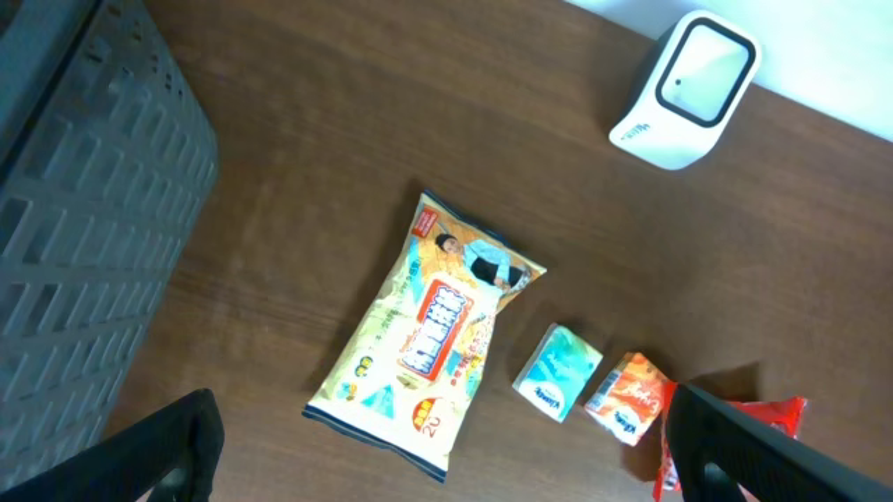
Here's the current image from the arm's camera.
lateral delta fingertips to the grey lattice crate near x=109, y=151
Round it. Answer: 17 cm left
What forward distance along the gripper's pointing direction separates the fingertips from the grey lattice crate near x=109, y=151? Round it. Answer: 15 cm
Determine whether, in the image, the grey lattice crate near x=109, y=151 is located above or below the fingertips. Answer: above
